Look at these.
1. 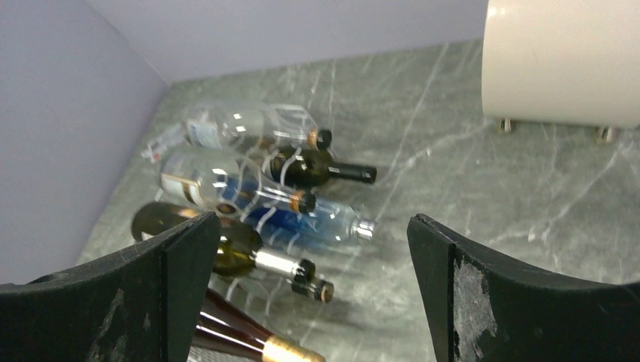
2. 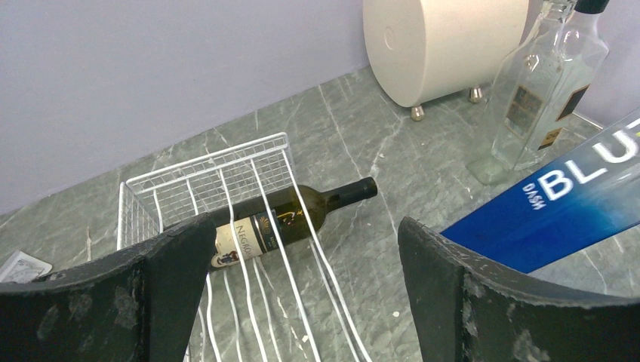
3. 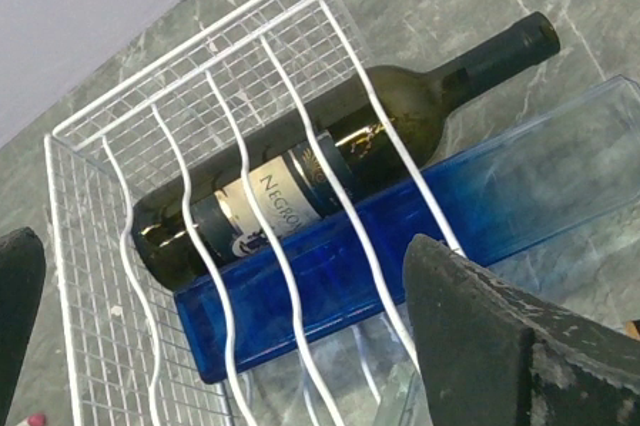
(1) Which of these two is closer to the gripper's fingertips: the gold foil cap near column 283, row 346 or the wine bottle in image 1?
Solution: The gold foil cap.
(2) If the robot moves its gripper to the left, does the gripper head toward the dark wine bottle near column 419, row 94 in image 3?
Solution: No.
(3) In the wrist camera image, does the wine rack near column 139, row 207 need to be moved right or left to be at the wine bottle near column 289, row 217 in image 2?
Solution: Right.
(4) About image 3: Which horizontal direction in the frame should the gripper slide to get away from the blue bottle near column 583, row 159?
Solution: Left.
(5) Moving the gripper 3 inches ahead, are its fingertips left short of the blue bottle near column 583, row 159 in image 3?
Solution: Yes.
